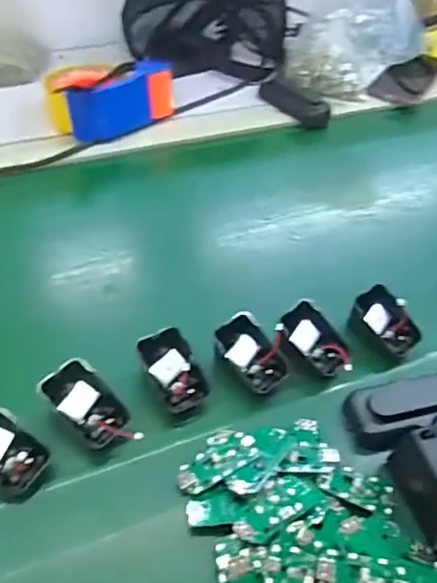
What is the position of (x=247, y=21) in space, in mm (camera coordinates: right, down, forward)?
(46, -418, 930)

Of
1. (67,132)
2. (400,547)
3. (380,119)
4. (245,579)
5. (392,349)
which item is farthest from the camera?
(380,119)

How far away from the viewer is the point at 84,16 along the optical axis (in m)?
1.05

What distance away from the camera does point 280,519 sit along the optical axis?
1.297ft

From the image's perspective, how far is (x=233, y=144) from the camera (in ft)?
2.65

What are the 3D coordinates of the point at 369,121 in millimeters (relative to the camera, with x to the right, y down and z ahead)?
(229, -256, 891)

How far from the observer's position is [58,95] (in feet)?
2.27

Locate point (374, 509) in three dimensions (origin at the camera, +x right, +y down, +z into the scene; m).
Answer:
(0.117, 0.163, 0.421)

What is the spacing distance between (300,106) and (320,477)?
544 millimetres

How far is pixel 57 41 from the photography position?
104.8 cm

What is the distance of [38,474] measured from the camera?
428 mm

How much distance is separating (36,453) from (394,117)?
735 mm

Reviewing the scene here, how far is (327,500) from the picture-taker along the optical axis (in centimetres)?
42.0

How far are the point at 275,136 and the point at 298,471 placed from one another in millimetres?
526

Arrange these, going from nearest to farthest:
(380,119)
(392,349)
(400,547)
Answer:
1. (400,547)
2. (392,349)
3. (380,119)

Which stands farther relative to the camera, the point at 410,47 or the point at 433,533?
the point at 410,47

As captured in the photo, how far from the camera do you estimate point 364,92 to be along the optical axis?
87.4 centimetres

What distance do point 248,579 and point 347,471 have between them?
121mm

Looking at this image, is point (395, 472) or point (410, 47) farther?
point (410, 47)

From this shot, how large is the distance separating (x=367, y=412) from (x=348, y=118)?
0.53 meters

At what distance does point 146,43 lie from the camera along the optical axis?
890mm

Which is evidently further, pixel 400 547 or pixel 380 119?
pixel 380 119

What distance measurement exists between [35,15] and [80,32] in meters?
0.08
